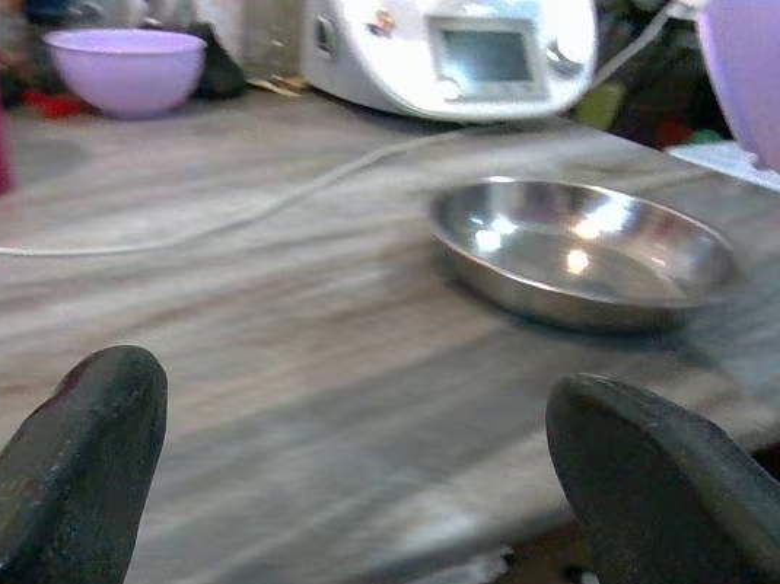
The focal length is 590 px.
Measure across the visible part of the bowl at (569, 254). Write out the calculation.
Real size ≈ 14.5 cm
Edge pixels: (437, 236), (739, 279)
Size in pixels = √((739 − 437)² + (279 − 236)²) = 305 px
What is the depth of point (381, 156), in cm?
48.5
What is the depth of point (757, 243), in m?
0.359
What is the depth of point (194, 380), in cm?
23.4
